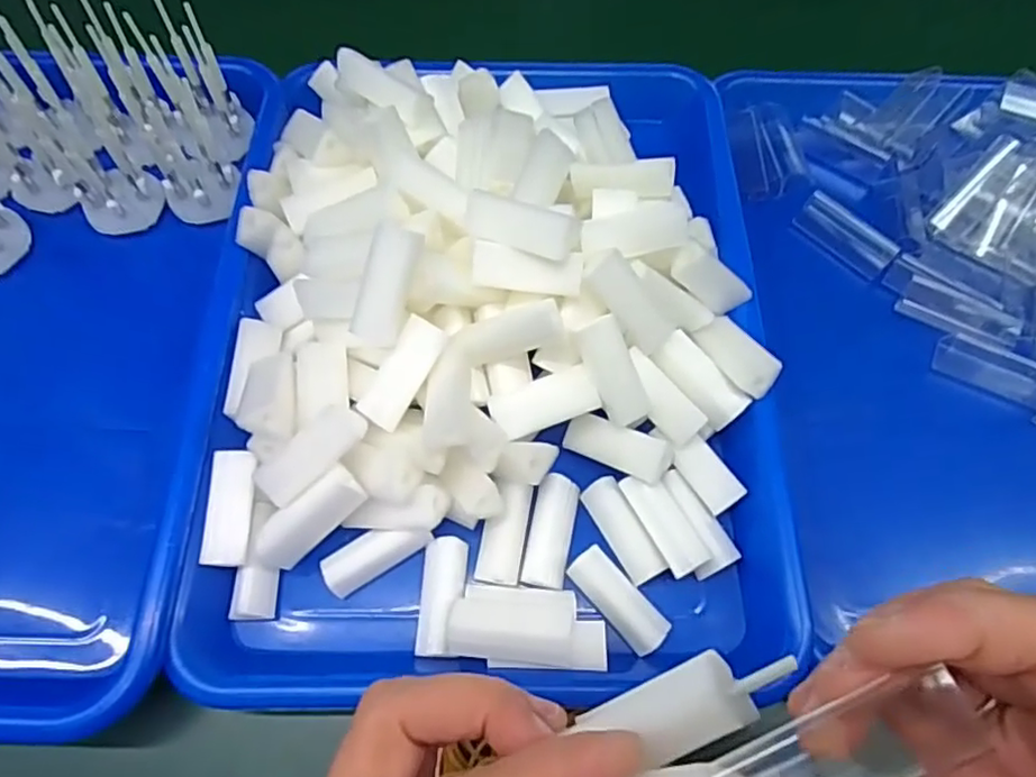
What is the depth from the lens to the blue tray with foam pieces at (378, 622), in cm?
30.1
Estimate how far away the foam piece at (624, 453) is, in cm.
29.5
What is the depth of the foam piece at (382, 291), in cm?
26.6
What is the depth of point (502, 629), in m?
0.258
